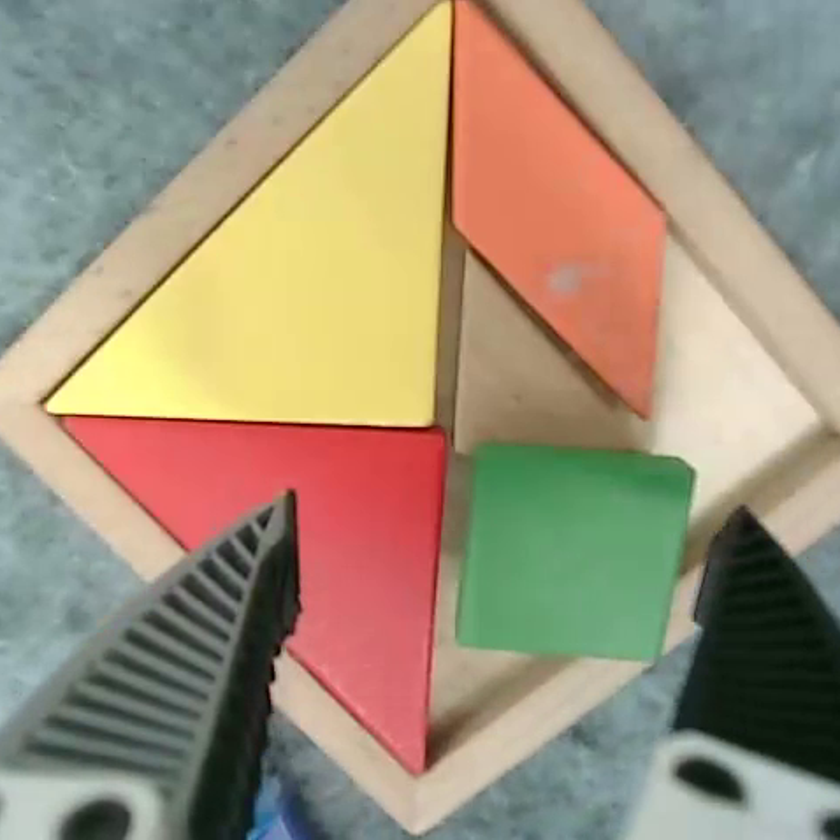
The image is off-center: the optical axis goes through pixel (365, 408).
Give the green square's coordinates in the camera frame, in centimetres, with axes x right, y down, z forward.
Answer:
(3.3, 1.9, 12.4)
